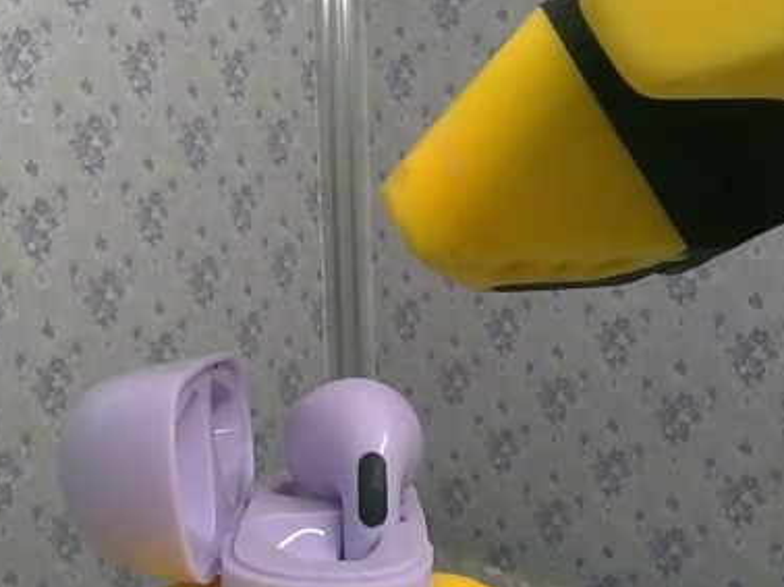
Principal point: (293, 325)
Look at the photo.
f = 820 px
<question>position of the lid wrt camera, x right, y up, z backward, units cm?</question>
<answer>(-1.3, -1.3, -7.3)</answer>
<question>Estimate the offset from the camera to the earbud in cm, expressed along x right, y up, z backward.</question>
<answer>(0.5, -1.0, -7.7)</answer>
